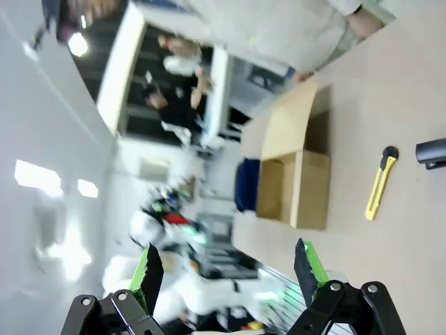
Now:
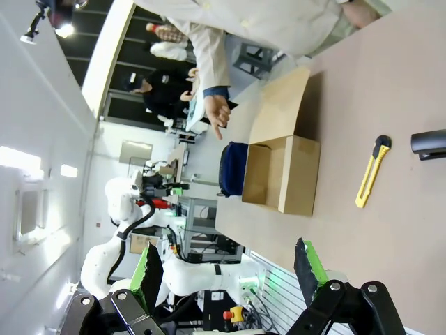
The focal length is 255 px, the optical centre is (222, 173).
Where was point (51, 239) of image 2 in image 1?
[71, 257]
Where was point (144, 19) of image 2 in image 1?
[157, 36]
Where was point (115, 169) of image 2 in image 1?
[134, 186]
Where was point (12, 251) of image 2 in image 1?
[31, 268]
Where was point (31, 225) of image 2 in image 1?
[50, 242]
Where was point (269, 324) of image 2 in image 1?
out of view
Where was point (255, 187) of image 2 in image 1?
[268, 202]
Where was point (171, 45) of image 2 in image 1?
[185, 61]
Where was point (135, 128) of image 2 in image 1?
[152, 145]
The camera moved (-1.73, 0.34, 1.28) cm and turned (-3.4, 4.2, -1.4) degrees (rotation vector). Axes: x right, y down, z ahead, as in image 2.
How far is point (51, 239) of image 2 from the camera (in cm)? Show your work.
In image 1: (71, 257)
Lens distortion: too large to triangulate
Estimated depth ≈ 321.0 cm
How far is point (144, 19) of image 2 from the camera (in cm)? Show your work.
In image 1: (157, 36)
Lens distortion: too large to triangulate
Estimated depth ≈ 667.1 cm
